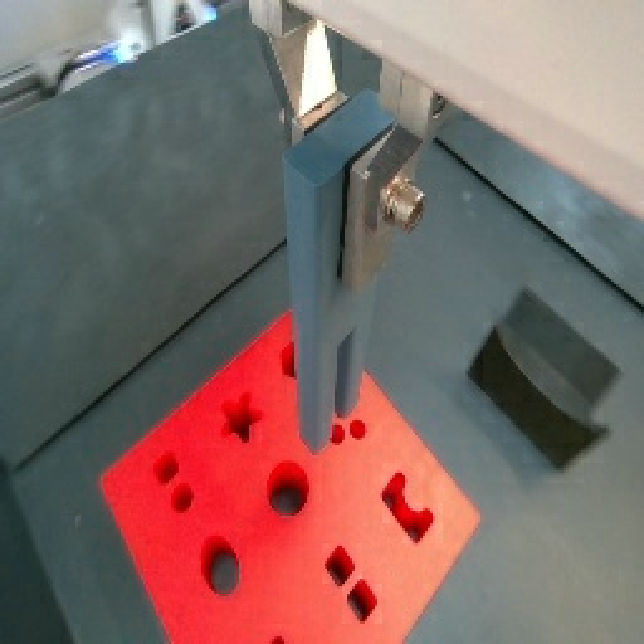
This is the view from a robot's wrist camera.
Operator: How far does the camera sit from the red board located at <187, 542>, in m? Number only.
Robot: 0.312
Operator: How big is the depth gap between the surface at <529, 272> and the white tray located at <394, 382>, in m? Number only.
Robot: can't see any white tray
